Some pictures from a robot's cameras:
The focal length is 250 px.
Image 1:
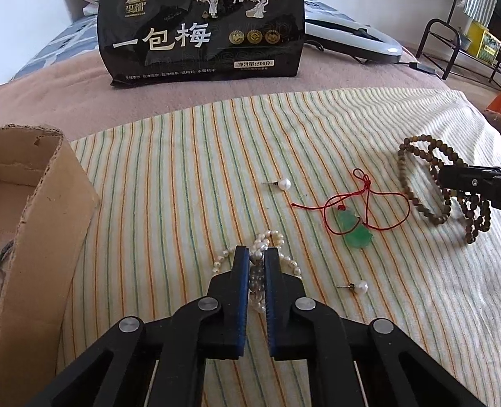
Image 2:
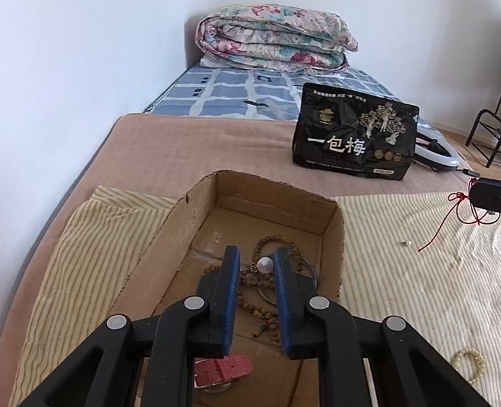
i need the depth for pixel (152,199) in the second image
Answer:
About 34.8 centimetres.
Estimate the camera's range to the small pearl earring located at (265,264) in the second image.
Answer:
About 12.5 centimetres.
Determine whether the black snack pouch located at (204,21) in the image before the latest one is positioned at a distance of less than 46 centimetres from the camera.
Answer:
Yep.
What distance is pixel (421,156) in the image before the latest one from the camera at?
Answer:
About 19.5 centimetres.
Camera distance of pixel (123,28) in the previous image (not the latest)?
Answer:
About 20.2 centimetres.
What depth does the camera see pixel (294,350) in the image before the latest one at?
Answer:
About 6.6 centimetres.
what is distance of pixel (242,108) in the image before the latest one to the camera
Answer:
About 22.3 centimetres.
